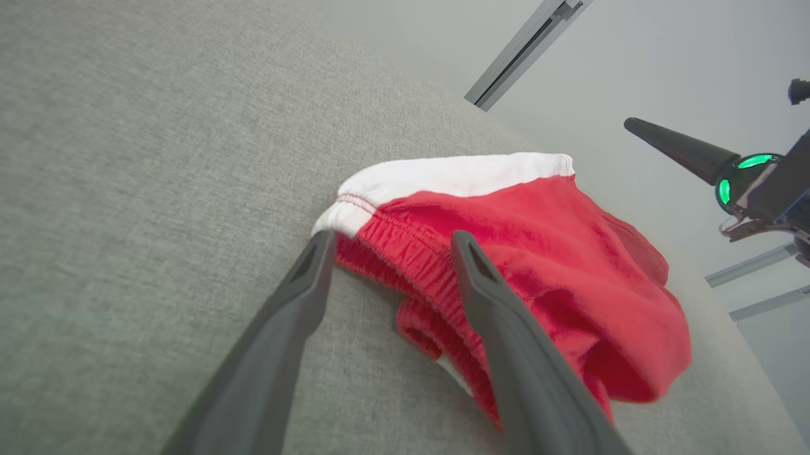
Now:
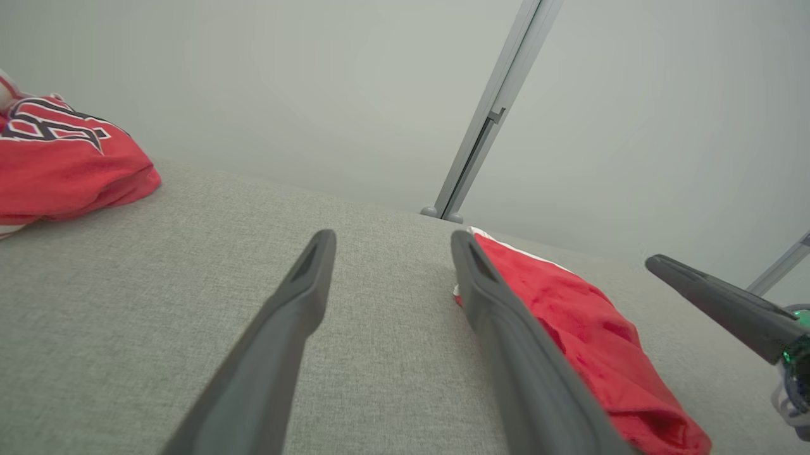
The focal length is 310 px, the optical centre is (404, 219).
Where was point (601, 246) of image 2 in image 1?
[608, 196]
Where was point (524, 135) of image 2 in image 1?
[590, 45]
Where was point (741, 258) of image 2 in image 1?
[725, 246]
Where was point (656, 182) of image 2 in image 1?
hidden
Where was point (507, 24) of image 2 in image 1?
out of view
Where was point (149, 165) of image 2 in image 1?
out of view
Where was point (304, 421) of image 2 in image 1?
hidden
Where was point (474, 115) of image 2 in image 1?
[543, 3]
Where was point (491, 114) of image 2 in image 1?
[563, 7]
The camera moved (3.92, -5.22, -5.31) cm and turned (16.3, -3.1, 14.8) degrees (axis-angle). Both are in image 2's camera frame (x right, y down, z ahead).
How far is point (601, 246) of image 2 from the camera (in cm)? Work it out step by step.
Same point in image 1: (608, 196)
Lens distortion: small
Corrected for the turn = (608, 196) rotated by (-16.3, 3.1, -14.8) degrees = (630, 229)
Shift in x = 630 - 601 = 29 px
Pixels from centre = 630 - 404 = 226 px
Depth = (focal length · move right - pixels from centre · move ahead) / shift = (310 · 3.92 - 226 · (-5.31)) / 29 = (1215.2 - (-1200.06)) / 29 = 2415.26 / 29 = 83.3 cm
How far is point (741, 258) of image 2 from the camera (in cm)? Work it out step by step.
Same point in image 1: (725, 246)
Lens distortion: too large to triangulate
Depth ≈ 91.4 cm
